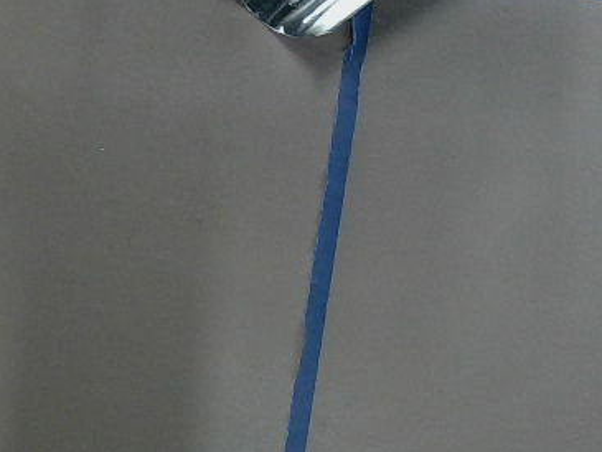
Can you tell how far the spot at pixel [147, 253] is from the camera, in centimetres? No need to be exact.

37 cm.

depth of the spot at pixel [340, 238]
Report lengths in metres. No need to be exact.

0.37 m.

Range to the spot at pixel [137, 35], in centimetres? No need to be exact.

36 cm.

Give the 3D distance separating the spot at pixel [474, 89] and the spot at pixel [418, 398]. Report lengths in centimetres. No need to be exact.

15 cm.

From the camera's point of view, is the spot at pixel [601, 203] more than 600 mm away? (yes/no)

No.

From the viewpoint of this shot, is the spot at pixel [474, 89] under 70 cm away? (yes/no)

Yes.

